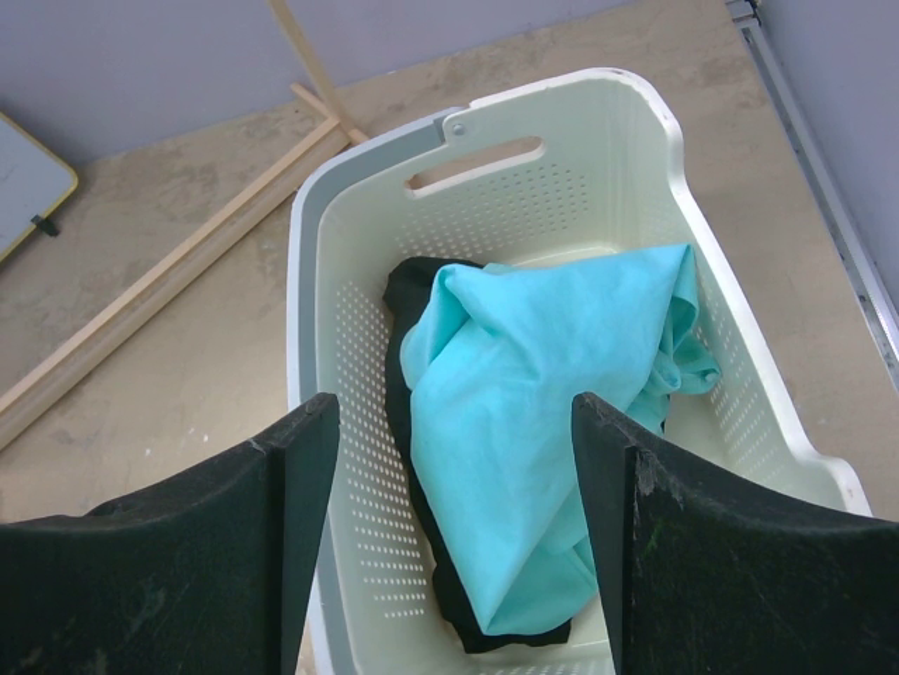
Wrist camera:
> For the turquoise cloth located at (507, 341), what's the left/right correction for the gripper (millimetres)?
32 right
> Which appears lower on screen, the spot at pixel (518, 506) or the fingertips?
the spot at pixel (518, 506)
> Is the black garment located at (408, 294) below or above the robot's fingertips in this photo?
above
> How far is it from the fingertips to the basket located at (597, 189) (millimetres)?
360
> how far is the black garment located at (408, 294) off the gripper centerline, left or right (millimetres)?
42 left
